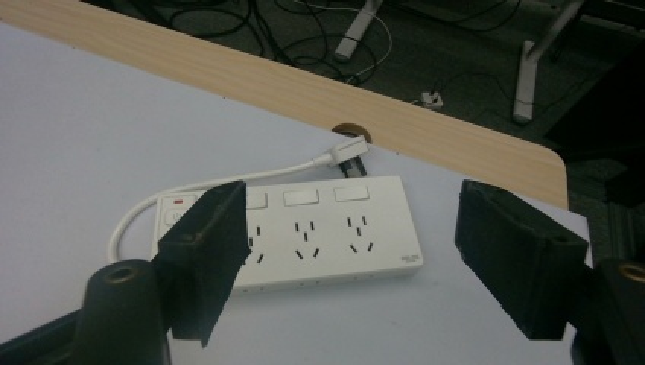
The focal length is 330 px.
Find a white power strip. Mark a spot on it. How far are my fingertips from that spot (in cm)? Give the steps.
Where the fingertips would meet: pixel (348, 201), depth ≈ 11.2 cm
White power strip: pixel (332, 231), depth ≈ 27.1 cm
Ahead = object depth - fingertip depth = 27.1 - 11.2 = 15.9 cm
Right of the fingertips ≈ 0.0 cm
Down from the fingertips ≈ 3.4 cm
Total distance = √(ahead² + right² + down²) = √(15.9² + 0.0² + 3.4²) = 16.3 cm
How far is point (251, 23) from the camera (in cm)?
141.2
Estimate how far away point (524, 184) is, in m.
0.368
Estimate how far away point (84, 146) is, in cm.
32.5
